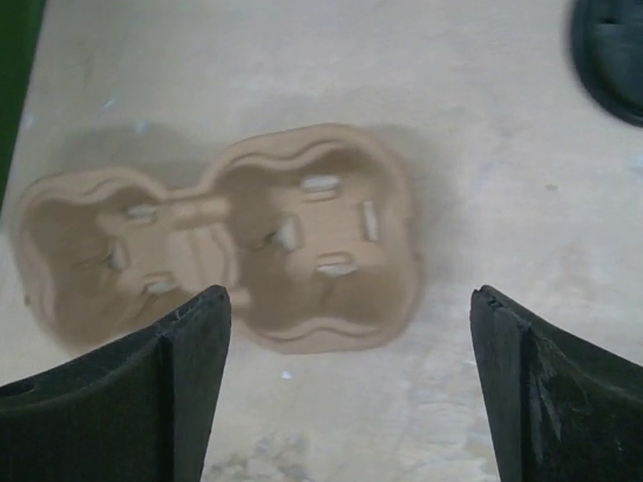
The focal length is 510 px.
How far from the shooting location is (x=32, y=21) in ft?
0.929

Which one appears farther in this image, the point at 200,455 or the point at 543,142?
the point at 543,142

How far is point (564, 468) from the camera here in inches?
3.21

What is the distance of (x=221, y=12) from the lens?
261 millimetres

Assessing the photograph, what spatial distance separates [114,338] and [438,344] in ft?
0.586

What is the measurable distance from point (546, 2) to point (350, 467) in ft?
0.904

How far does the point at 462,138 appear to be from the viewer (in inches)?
9.67

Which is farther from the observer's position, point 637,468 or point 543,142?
point 543,142

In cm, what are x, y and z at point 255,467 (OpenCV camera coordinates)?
(-4.2, 14.6, 33.1)

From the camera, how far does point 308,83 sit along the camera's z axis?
0.259 meters

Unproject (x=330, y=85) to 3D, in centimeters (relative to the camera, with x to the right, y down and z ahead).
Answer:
(0.5, -7.8, 25.6)

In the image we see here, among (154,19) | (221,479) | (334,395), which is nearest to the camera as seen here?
(154,19)

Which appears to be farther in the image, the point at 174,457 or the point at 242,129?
the point at 242,129

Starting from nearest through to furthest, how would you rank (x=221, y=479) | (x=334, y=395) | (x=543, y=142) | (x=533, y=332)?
(x=533, y=332), (x=543, y=142), (x=334, y=395), (x=221, y=479)

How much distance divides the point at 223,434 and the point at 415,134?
8.78 inches

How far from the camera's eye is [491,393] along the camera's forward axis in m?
0.126

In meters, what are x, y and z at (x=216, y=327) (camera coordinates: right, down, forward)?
(-0.027, 0.023, 0.136)

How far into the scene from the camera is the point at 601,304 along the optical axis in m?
0.248

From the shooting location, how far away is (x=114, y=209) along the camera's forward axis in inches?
12.06

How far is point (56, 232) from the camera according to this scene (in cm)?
28.4

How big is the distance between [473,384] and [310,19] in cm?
21.0

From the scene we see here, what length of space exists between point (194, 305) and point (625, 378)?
0.304 feet

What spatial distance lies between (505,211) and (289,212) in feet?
0.371
